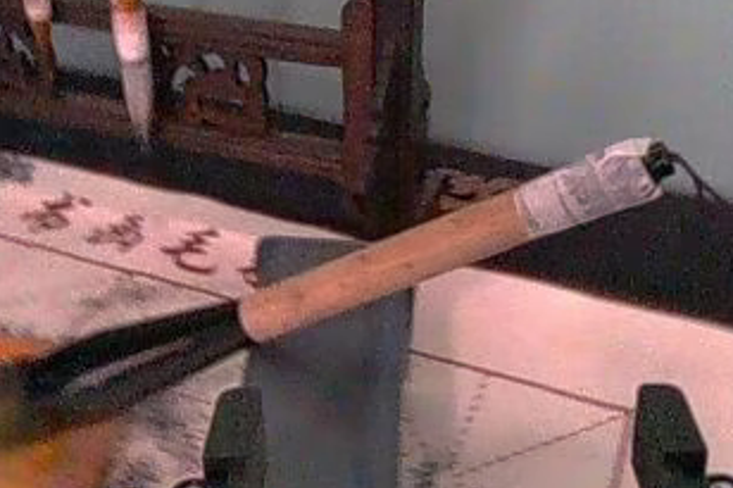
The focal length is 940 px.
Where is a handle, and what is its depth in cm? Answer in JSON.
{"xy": [622, 177], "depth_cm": 21.1}
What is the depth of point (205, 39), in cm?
34.1
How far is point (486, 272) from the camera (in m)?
0.379
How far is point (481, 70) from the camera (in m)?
0.451
